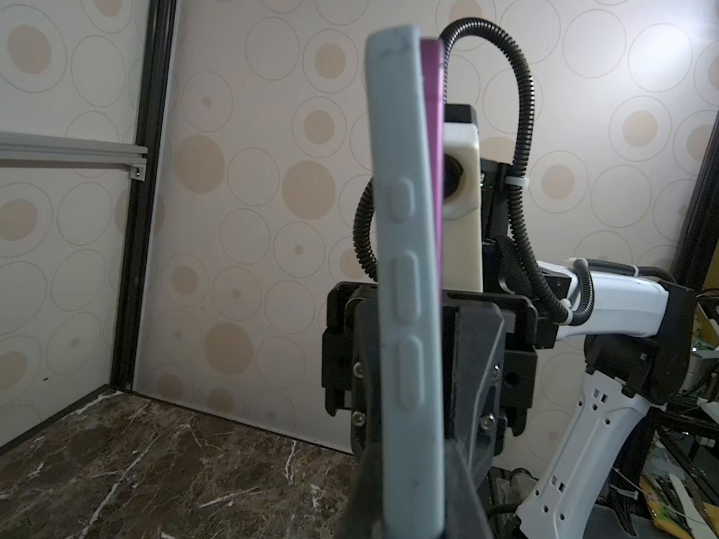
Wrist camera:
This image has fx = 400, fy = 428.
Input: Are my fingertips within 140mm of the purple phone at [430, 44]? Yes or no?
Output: Yes
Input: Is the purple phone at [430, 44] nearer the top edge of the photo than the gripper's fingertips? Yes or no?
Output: Yes
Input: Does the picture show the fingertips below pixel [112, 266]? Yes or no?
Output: Yes
